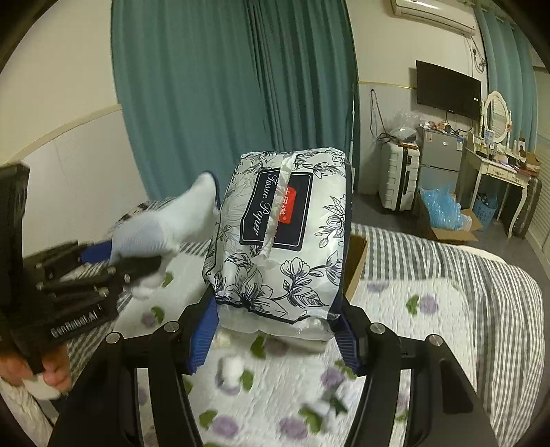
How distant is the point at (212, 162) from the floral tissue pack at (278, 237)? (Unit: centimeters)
136.6
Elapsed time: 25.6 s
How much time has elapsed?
The elapsed time is 25.6 s.
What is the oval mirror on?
The white dressing table
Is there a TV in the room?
Yes, there is a TV in the room.
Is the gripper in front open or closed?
The gripper is closed around a floral pack.
